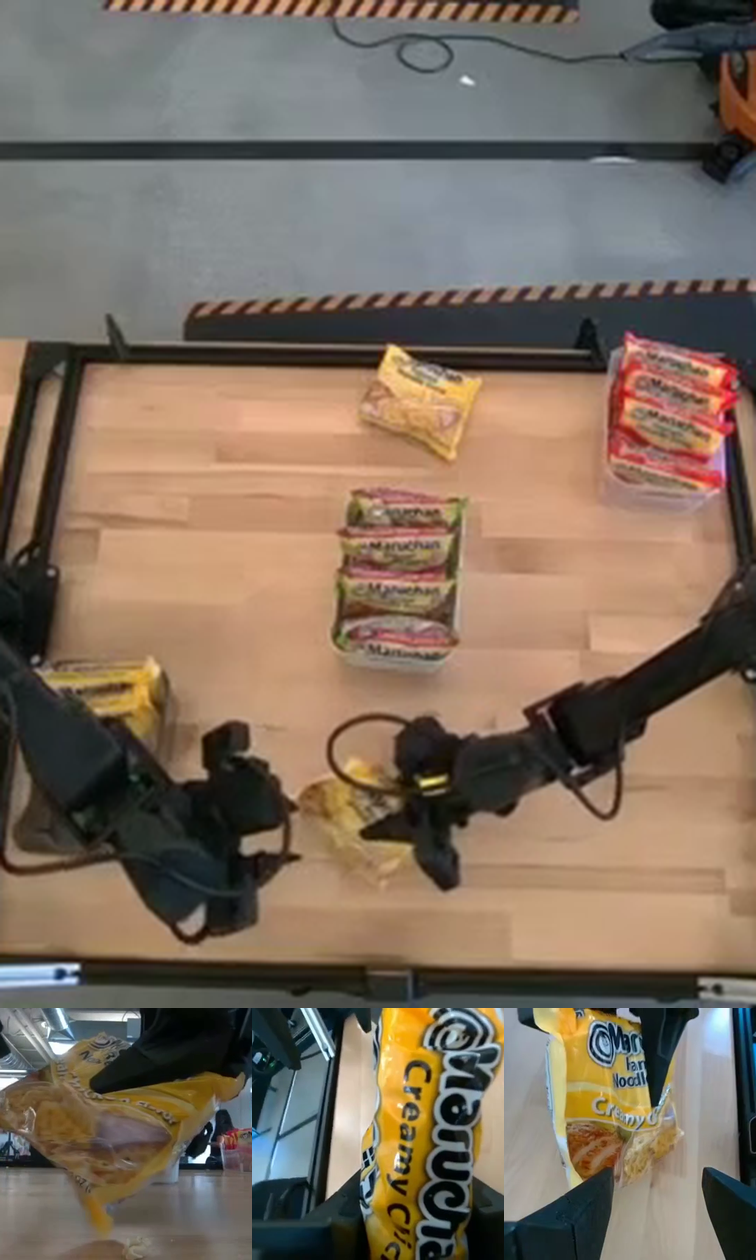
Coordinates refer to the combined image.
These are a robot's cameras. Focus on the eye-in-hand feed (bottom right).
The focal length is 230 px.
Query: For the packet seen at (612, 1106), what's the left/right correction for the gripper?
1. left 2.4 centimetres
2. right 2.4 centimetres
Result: 1
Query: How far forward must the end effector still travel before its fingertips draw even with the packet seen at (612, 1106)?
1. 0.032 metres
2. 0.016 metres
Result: 1
